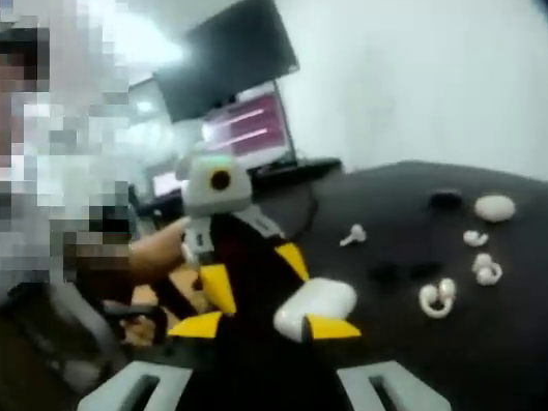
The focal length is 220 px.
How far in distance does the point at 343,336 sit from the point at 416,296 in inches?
3.77

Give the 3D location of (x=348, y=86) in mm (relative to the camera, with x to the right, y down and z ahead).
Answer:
(388, -615, 969)

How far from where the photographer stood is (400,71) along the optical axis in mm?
588

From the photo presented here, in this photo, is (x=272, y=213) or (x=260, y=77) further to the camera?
(x=260, y=77)

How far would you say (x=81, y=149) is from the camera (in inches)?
76.61

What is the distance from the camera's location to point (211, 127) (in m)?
0.857

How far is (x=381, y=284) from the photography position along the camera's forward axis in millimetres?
158

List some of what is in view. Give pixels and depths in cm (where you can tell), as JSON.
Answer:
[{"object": "black case", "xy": [443, 199], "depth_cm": 25.8}, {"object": "monitor", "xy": [228, 58], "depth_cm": 65.9}, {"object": "oval white case", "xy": [494, 207]}]

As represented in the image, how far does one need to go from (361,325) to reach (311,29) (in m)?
1.471

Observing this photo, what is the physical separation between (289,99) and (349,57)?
3.928ft

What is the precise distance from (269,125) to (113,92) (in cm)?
273.0

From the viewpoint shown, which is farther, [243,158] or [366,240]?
[243,158]

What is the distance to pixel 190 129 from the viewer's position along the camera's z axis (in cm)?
234.4

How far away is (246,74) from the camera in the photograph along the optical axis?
0.672 m

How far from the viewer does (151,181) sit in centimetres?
234.3

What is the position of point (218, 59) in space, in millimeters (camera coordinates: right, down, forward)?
(-202, -553, 675)

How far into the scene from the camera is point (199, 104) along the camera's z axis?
0.821 meters

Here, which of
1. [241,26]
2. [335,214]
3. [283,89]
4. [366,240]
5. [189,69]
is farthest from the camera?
[283,89]
